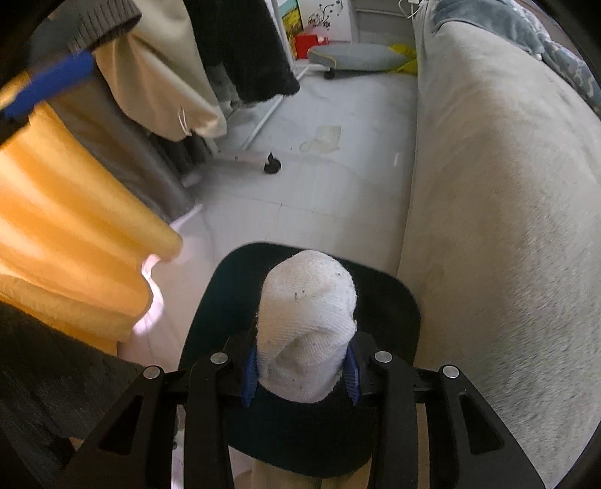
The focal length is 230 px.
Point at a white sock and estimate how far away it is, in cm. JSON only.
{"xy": [306, 324], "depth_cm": 8.1}
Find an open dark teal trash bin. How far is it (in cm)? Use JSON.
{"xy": [210, 301], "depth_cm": 22.6}
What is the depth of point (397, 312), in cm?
19.6
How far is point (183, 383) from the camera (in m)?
0.065
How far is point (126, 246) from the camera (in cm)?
49.8
